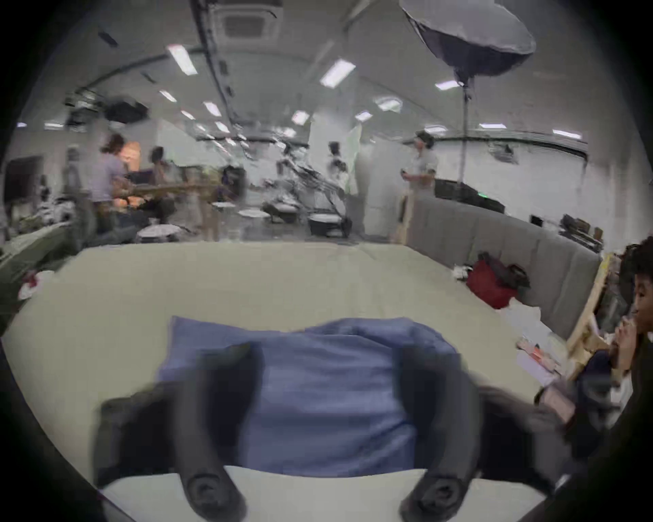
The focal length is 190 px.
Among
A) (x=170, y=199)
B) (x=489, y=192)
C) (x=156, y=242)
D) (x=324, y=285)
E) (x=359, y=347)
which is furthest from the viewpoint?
(x=489, y=192)

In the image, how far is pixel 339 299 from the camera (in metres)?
0.519

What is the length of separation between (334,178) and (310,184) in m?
0.963

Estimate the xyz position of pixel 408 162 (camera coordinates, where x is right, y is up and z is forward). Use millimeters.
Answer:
(1430, 1727, 2908)

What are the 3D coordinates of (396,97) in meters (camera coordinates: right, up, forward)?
(2.501, 5.953, 5.063)

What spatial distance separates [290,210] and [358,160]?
1.608 meters

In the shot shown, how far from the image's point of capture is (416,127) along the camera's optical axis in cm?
596.4

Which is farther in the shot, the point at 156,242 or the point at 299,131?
the point at 299,131

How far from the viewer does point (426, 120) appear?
5.776 m

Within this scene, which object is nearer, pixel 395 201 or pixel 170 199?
pixel 170 199

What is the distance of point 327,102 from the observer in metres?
4.579

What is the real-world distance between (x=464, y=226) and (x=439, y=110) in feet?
24.404

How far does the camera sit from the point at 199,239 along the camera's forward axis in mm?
2263

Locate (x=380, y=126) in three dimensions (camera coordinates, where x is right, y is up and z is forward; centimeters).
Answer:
(193.5, 491.7, 574.3)

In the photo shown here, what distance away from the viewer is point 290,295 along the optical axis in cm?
50.1

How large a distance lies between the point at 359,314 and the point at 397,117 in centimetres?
810.5

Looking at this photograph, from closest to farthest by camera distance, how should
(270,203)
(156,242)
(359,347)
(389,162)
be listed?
(359,347) → (156,242) → (389,162) → (270,203)

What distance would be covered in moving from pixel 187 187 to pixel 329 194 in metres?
2.086

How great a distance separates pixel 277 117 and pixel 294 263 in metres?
7.261

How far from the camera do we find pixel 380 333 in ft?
1.147

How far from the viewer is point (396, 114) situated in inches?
222.49

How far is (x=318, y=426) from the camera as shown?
0.636 feet

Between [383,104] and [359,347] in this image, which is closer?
[359,347]
